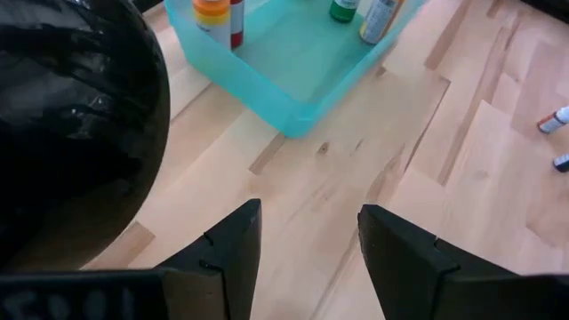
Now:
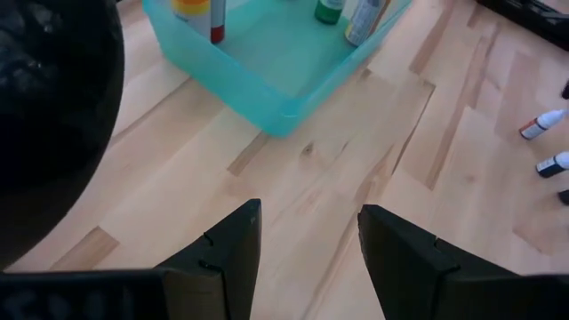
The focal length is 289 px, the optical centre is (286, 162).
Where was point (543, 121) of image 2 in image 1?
[562, 115]
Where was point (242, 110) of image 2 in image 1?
[261, 113]
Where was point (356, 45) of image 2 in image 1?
[370, 44]
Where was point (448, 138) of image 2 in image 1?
[462, 134]
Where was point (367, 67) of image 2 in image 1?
[382, 64]
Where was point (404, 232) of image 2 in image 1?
on the gripper
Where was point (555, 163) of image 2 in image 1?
out of view
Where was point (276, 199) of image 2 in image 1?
[292, 196]
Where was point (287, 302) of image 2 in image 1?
[304, 290]
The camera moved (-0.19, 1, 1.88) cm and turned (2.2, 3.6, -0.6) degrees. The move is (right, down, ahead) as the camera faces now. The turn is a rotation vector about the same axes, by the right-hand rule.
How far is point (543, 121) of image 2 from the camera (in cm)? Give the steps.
In image 1: (562, 115)
Lens distortion: small
With the camera's turn undone = (562, 115) rotated by (-2.2, -3.6, 0.6) degrees = (528, 131)
Disparity in x = 528 - 543 = -15 px
Pixels from centre = 528 - 286 = 242 px
Depth = (focal length * move right - pixels from centre * move ahead) / disparity = (289 * (-0.19) - 242 * 1.88) / (-15) = (-54.91 - 454.96) / (-15) = -509.87 / (-15) = 34.0 cm
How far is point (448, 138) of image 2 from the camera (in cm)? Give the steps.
In image 1: (462, 134)
Lens distortion: small
With the camera's turn undone = (462, 134) rotated by (-2.2, -3.6, 0.6) degrees = (438, 148)
Disparity in x = 438 - 448 = -10 px
Pixels from centre = 438 - 286 = 152 px
Depth = (focal length * move right - pixels from centre * move ahead) / disparity = (289 * (-0.19) - 152 * 1.88) / (-10) = (-54.91 - 285.76) / (-10) = -340.67 / (-10) = 34.1 cm
